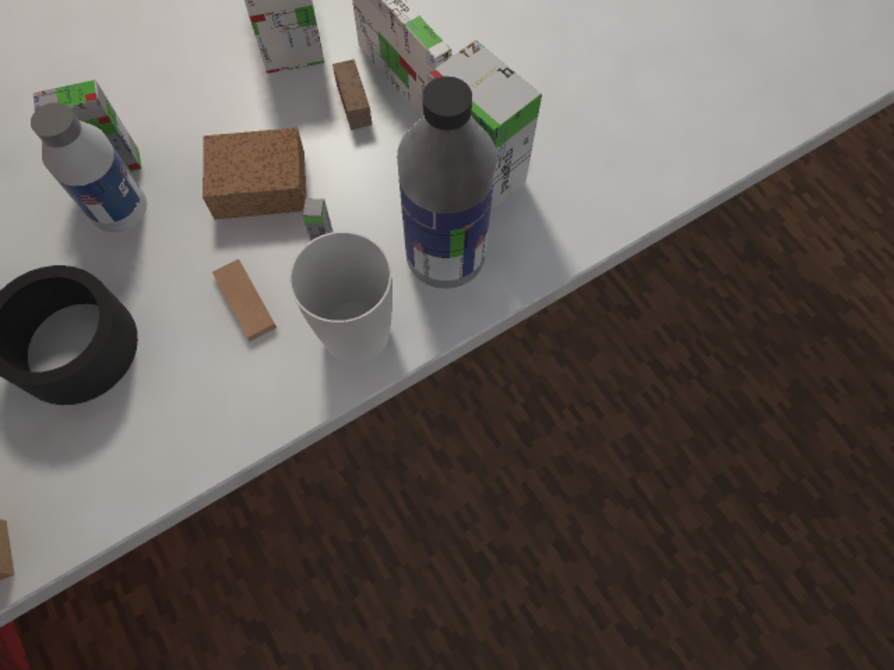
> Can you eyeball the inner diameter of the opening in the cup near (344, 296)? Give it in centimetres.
6.7 cm
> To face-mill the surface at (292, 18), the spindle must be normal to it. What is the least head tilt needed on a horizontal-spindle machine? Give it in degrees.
0 degrees
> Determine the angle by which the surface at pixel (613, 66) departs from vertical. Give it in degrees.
90 degrees
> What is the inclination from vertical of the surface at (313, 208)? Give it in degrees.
89 degrees
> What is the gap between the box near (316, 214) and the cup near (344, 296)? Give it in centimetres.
4.7 cm
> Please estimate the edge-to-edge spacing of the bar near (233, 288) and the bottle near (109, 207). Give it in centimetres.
8.8 cm
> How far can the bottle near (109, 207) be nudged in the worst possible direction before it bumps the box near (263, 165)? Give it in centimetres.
5.8 cm
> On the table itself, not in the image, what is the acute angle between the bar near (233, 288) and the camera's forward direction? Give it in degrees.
32 degrees
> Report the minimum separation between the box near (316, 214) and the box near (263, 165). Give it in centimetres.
2.2 cm
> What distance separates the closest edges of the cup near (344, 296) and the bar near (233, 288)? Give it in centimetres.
3.6 cm
